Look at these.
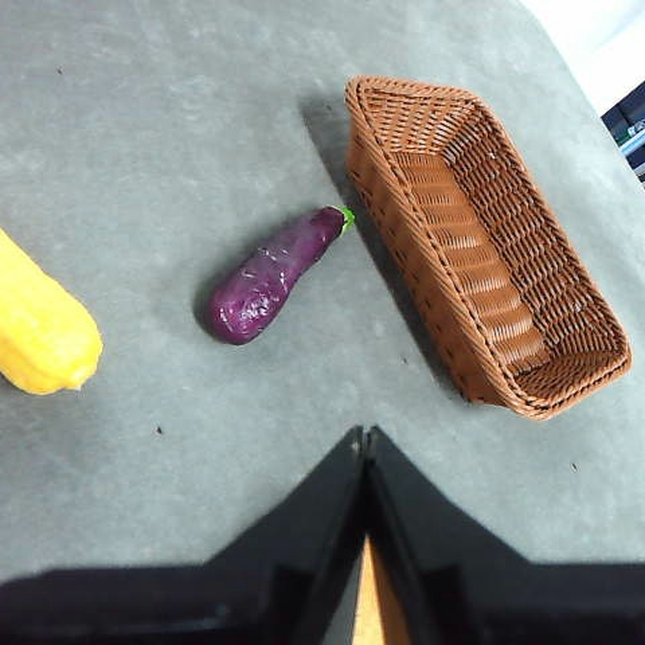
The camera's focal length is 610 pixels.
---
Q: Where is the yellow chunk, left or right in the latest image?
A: left
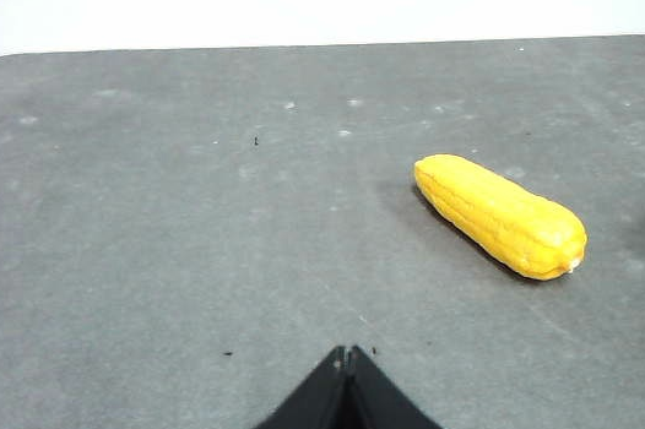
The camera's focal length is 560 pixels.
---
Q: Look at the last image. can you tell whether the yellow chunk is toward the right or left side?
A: right
